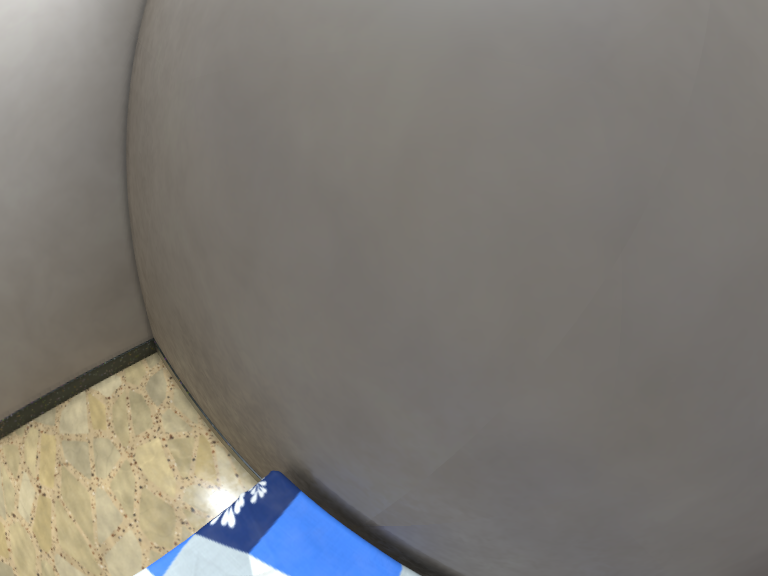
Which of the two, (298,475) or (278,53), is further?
(298,475)

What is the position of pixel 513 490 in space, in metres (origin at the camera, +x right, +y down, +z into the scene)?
(0.155, 0.242, 0.283)

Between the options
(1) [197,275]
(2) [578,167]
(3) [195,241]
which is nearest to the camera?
(2) [578,167]

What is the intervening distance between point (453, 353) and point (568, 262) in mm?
131

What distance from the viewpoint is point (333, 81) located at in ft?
0.77

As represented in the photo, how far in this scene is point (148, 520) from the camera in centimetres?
64.1

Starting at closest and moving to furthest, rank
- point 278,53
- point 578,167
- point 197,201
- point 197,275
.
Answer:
point 578,167 → point 278,53 → point 197,201 → point 197,275

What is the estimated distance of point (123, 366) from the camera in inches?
42.38

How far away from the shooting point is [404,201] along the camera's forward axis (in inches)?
9.57

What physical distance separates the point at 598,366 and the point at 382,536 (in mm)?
647

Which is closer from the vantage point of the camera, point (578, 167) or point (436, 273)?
point (578, 167)

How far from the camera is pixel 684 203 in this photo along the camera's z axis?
0.12 m

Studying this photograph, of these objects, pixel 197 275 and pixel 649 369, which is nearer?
pixel 649 369

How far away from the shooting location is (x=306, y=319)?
0.37 m

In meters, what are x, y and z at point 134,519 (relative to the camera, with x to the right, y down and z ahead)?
(-0.934, 0.867, 0.612)

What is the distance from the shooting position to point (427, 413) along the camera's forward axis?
313 mm

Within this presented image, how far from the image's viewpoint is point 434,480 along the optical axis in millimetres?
352

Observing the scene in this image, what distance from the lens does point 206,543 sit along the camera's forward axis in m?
0.38

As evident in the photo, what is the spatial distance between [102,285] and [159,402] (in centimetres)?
58.4

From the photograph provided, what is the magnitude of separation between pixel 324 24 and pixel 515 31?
18.4 cm

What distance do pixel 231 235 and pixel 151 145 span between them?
1.498 ft

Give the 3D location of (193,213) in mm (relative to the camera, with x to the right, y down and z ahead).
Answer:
(-352, -138, 473)

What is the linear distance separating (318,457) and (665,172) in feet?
2.12
